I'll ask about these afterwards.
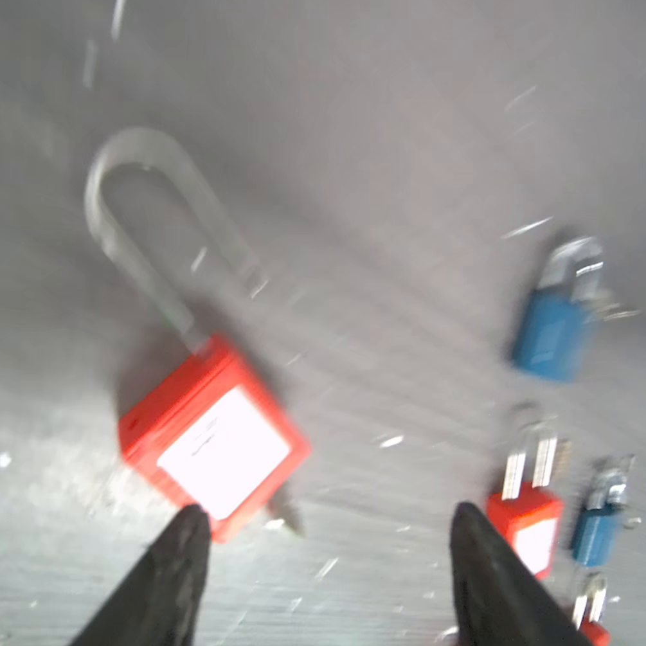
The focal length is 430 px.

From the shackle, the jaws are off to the right as seen in the photo.
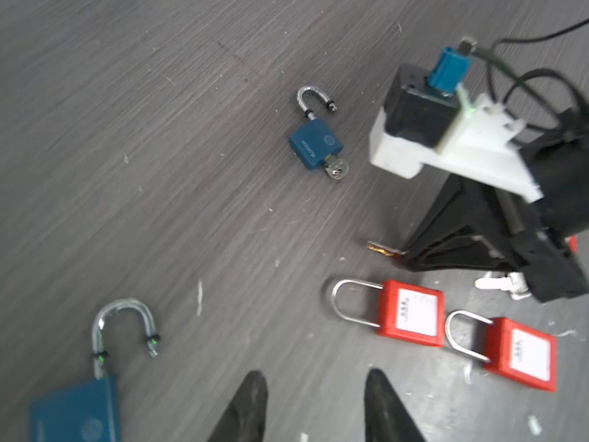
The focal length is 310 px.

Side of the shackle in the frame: left.
